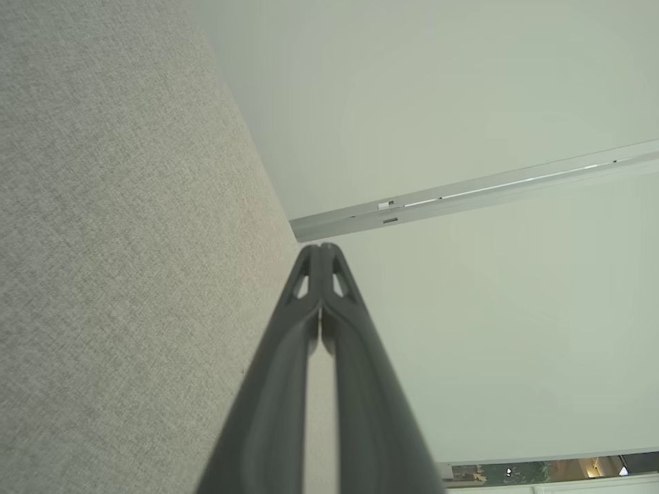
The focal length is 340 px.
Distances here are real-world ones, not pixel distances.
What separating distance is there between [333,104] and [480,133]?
0.970 feet

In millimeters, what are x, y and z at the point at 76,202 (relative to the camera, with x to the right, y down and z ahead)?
(-124, -22, 154)

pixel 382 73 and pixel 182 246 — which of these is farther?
pixel 382 73

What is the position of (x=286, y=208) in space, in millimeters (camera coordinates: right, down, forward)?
(-104, -94, 805)

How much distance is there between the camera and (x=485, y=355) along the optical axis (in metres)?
1.025

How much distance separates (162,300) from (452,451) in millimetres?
1484

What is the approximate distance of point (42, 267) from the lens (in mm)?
135

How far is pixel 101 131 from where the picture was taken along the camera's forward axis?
0.174 m

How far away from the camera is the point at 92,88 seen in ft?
0.567

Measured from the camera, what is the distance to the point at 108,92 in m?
0.182

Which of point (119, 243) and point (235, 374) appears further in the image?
point (235, 374)

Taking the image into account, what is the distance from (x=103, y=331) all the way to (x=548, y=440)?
1.445 meters

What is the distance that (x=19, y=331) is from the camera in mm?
124

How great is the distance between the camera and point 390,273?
0.896m

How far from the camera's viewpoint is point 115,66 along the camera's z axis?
192 mm

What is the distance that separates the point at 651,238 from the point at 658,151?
215mm

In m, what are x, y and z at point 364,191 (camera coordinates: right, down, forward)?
(0.081, -0.128, 0.765)

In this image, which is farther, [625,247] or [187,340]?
[625,247]

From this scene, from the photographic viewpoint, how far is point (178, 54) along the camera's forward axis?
0.262 metres

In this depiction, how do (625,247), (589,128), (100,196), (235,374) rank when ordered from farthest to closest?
1. (625,247)
2. (589,128)
3. (235,374)
4. (100,196)

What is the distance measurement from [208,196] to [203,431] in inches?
6.64

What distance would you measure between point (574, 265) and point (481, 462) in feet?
2.947

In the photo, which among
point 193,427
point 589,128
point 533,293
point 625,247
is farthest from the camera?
point 533,293
